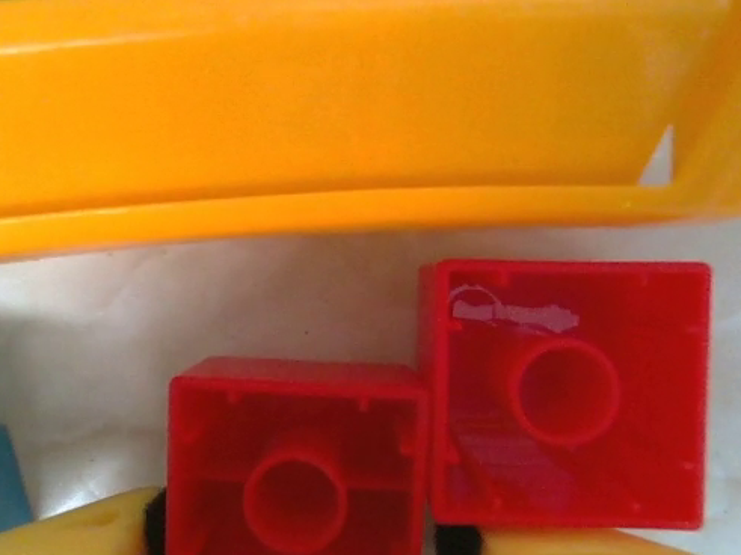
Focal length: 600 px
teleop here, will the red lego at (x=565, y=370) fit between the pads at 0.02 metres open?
No.
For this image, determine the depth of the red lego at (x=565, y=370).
Looks like 0.075 metres.
